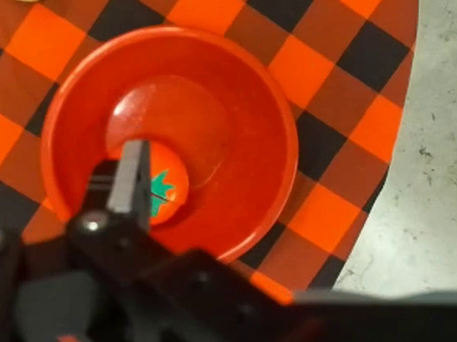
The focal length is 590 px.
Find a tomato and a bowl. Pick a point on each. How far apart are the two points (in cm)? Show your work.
Tomato: at (171, 183), depth ≈ 40.1 cm
Bowl: at (239, 126), depth ≈ 41.8 cm
Difference across the image ≈ 6.1 cm
Depth difference = 41.8 - 40.1 = 1.7 cm
Straight-line distance = √(difference across the image² + depth difference²) = √(6.1² + 1.7²) = 6.3 cm
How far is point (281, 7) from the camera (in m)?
0.424
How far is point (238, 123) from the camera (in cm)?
41.9
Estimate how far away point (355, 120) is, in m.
0.438
